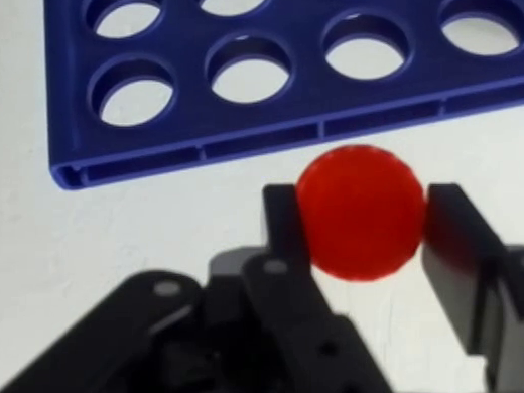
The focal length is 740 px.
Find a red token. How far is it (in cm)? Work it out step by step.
Location: (359, 214)
Opposite edges: (349, 146), (379, 279)
Size in the image = sqrt((379 - 349)^2 + (279 - 146)^2) = 136 px
Actual size: about 2.9 cm
Distance from the camera = focal length * actual size / size in the image = 740 * 2.9 / 136 = 15.8 cm
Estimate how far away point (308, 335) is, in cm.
9.9
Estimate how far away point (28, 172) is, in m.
0.332
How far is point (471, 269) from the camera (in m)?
0.137
